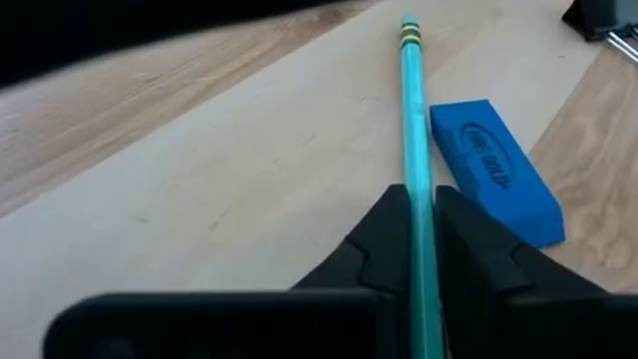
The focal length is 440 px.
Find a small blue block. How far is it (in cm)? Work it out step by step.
Position in the image: (499, 181)
Edges: (446, 105), (542, 245)
Span in the image = √((542 - 446)² + (245 - 105)²) = 170 px
Real span ≈ 4.3 cm
Distance from the camera = focal length · real span / span in the image = 440 · 4.3 / 170 = 11.1 cm
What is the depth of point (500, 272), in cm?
6.4
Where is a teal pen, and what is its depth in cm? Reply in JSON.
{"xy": [428, 351], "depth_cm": 7.9}
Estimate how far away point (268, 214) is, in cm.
9.5
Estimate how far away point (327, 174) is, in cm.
10.4
